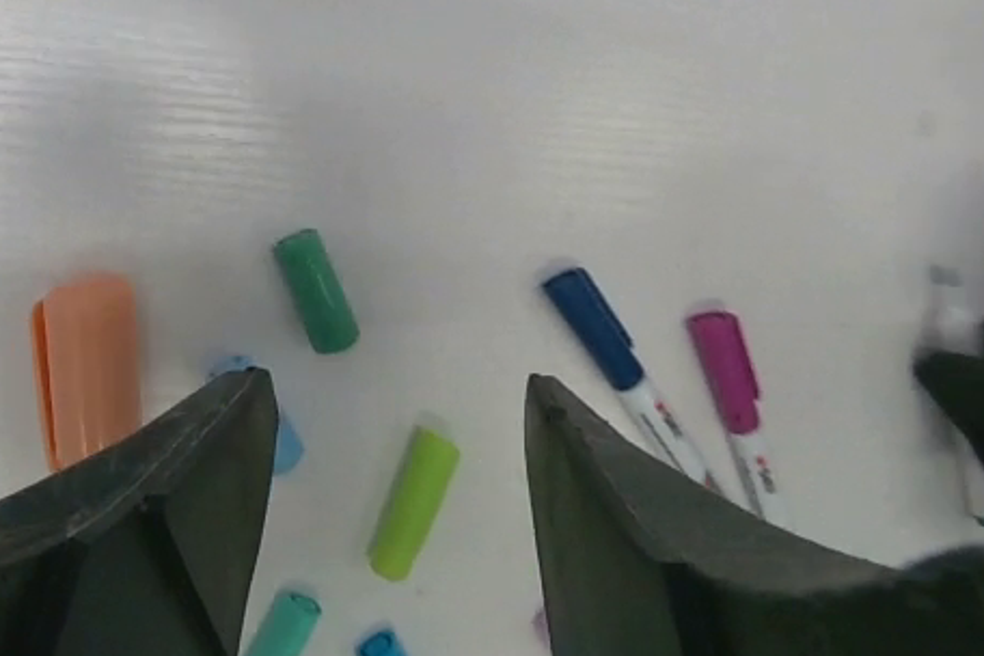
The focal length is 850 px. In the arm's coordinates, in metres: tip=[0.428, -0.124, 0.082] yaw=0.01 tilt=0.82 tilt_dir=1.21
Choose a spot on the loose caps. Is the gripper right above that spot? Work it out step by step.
Loose caps: at (316, 292)
Going straight down, the gripper lands at: (310, 323)
Gap right in the image ≈ 0.001 m
Gap up in the image ≈ 0.008 m
Image right, in the arm's axes = (cos(yaw), sin(yaw)) = (cos(0.01), sin(0.01)) = (1.000, 0.010)
Image up, in the arm's axes = (-sin(yaw), cos(yaw)) = (-0.010, 1.000)
Move = gap right × image right + gap up × image up = 0.001 × (1.000, 0.010) + 0.008 × (-0.010, 1.000) = (0.001, 0.008) m
New position = tip + move = (0.428, -0.124) + (0.001, 0.008) = (0.429, -0.116) m
Distance to move = √(0.001² + 0.008²) = 0.008 m
Lined up (within 0.02 m)? 0.008 < 0.02, so yes
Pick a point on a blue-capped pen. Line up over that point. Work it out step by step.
Blue-capped pen: at (594, 329)
Going straight down, the gripper lands at: (310, 323)
Gap right in the image ≈ 0.080 m
Gap up in the image ≈ -0.006 m
Image right, in the arm's axes = (cos(yaw), sin(yaw)) = (cos(0.01), sin(0.01)) = (1.000, 0.010)
Image up, in the arm's axes = (-sin(yaw), cos(yaw)) = (-0.010, 1.000)
Move = gap right × image right + gap up × image up = 0.080 × (1.000, 0.010) + (-0.006) × (-0.010, 1.000) = (0.080, -0.005) m
New position = tip + move = (0.428, -0.124) + (0.080, -0.005) = (0.508, -0.129) m
Distance to move = √(0.080² + (-0.005)²) = 0.080 m
Lined up before the move (within 0.02 m)? 0.080 ≥ 0.02, so no
